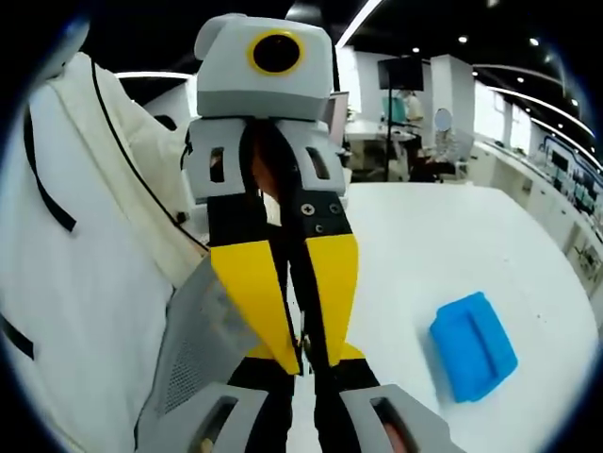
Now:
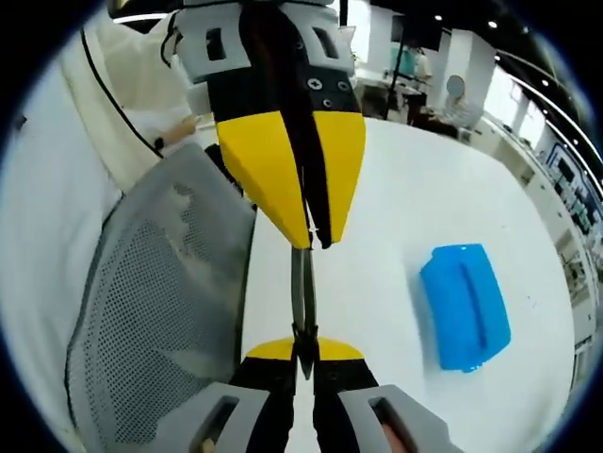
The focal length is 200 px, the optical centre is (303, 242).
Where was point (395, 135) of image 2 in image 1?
[394, 195]
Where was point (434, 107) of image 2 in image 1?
[429, 147]
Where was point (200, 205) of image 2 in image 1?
hidden
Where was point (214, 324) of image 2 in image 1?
hidden
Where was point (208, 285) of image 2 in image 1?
hidden
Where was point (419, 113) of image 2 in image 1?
[417, 157]
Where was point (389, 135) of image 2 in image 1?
[389, 197]
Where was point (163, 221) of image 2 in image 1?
[212, 314]
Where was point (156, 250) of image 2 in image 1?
[209, 338]
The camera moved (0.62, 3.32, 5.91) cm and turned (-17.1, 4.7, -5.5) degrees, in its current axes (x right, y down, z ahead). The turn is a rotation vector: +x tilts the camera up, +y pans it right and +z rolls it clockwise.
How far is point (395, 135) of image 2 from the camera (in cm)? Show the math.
In image 1: (394, 195)
Lens distortion: too large to triangulate
Depth by eye ≈ 50.3 cm
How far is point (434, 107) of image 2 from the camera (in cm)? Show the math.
In image 1: (429, 147)
Lens distortion: too large to triangulate
Depth by eye ≈ 144.5 cm
